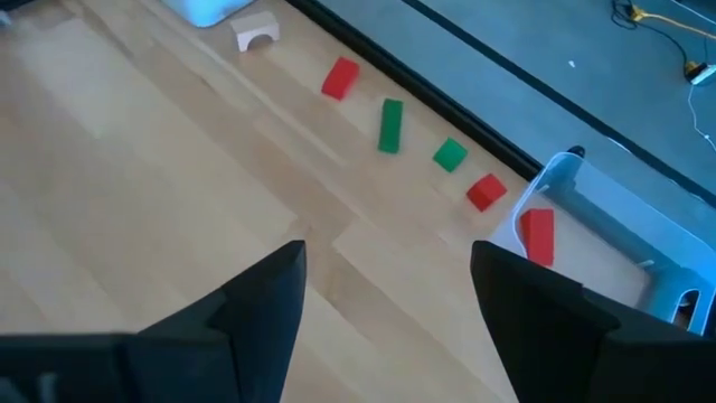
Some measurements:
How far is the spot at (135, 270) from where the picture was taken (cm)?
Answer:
36.9 centimeters
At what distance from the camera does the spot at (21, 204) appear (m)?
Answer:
0.382 meters
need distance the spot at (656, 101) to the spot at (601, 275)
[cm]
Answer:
193.6 centimeters
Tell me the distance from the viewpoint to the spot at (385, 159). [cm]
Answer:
46.5 centimeters
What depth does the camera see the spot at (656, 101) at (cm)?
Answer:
181.6 centimeters
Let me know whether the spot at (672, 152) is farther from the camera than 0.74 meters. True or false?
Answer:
true
